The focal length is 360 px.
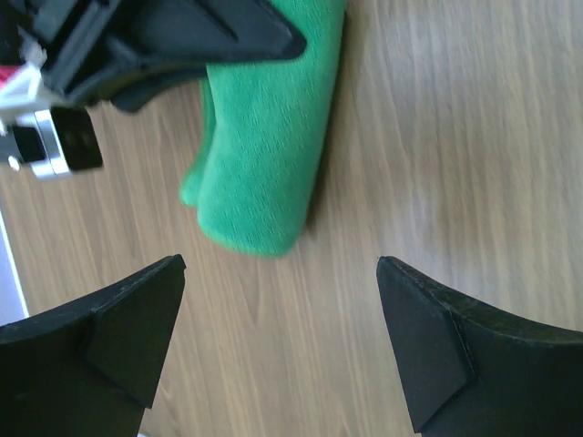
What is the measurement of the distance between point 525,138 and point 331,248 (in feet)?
0.420

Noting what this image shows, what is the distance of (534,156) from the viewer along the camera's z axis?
174mm

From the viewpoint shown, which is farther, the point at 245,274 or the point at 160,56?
the point at 245,274

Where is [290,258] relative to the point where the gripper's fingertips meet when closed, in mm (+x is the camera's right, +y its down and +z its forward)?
(3, 9, 115)

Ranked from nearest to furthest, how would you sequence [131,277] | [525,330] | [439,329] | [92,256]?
[525,330]
[439,329]
[131,277]
[92,256]

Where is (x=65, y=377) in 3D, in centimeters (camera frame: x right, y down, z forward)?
(-4.8, 3.2, 7.4)

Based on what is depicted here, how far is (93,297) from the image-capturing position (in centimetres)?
9.9

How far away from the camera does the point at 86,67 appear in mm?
176

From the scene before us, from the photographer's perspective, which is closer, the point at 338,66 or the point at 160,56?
the point at 160,56

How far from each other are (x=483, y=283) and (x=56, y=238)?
18.87 inches

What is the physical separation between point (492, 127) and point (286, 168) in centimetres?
11.0

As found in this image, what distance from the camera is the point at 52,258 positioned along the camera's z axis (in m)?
0.465

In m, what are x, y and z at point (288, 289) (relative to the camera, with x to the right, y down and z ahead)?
(-0.004, 0.050, 0.271)

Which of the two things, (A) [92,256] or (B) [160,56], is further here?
(A) [92,256]

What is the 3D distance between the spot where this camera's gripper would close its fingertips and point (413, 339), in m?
0.062

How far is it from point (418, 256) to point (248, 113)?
13.0 centimetres

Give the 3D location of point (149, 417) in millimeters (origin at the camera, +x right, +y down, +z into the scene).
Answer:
(-171, 229, 417)

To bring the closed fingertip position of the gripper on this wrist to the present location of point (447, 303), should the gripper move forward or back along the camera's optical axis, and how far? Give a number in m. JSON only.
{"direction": "back", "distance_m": 0.058}

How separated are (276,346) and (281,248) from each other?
11.1 centimetres

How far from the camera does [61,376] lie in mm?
73

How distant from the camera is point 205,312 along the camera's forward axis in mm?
327

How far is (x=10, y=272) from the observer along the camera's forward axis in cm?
54.2

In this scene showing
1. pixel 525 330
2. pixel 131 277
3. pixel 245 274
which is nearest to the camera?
pixel 525 330

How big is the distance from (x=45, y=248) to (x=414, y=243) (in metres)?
0.480

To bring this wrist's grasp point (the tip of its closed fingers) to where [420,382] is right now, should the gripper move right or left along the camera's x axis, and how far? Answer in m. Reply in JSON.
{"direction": "right", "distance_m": 0.043}

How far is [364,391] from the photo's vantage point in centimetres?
25.3

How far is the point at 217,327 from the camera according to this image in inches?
12.68
